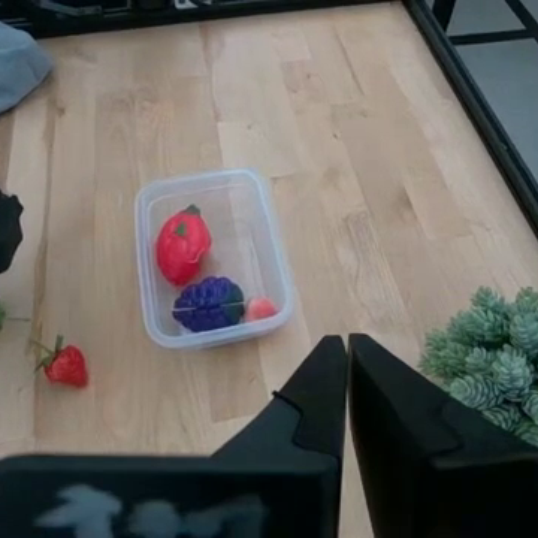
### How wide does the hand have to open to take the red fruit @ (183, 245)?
1.7 inches.

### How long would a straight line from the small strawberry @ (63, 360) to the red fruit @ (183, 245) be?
5.3 inches.

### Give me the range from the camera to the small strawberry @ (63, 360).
15.4 inches.

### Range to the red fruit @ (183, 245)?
16.8 inches.

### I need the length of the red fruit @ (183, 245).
2.7 inches.

